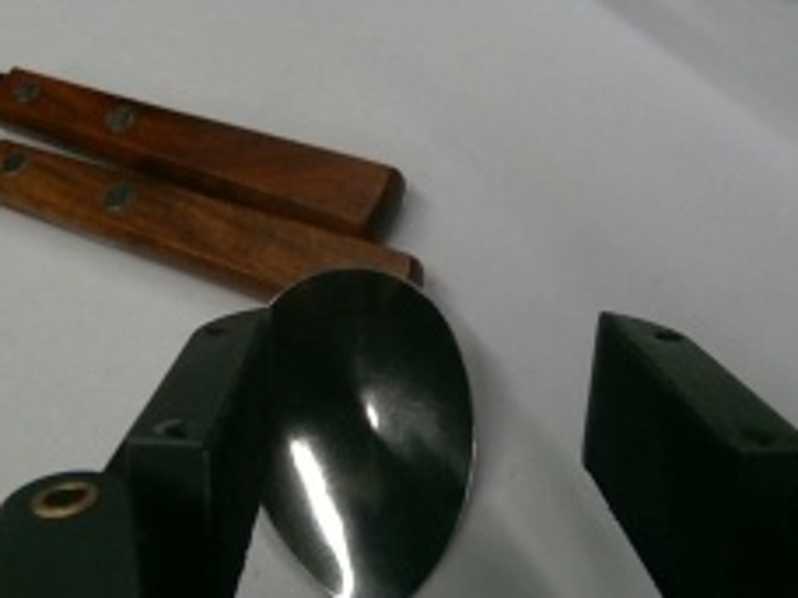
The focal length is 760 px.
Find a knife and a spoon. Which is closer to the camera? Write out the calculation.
Knife: pixel (257, 250), depth ≈ 13.3 cm
Spoon: pixel (369, 424), depth ≈ 10.1 cm
Comparison: 10.1 < 13.3
Closer to the camera: spoon
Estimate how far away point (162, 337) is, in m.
0.140
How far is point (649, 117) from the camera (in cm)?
14.6
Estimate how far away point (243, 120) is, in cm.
16.3
